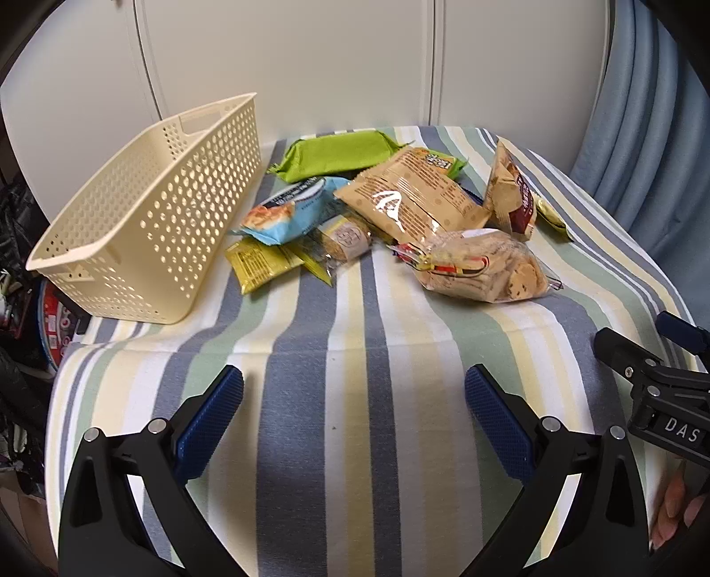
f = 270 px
Which of these is closer to the viewer: the snack packets at pixel <400, 200> or the basket at pixel <147, 213>? Tell me briefly.
The basket, by the look of it.
Between the striped cloth at pixel <355, 337> and the spot at <293, 151>, what's closest to the camera? Reply in plain English.
The striped cloth at pixel <355, 337>, by the look of it.
Please identify which of the tabletop at pixel <355, 377> and the spot at <548, 124> is nearest the camera. Answer in a sentence.
The tabletop at pixel <355, 377> is nearer.
How far apart, point to point, are the basket at pixel <147, 213> and the striped cloth at pixel <355, 337> (cm)? Answer in a sentence.
The distance is about 14.6 cm.
Estimate the distance between the camera and the spot at <468, 507>. I need it in cm. Tell me briefly.
Looks like 7.5 cm.
Is the spot at <192, 95> nearer the camera than the spot at <527, 302> is? Yes or no?
No.
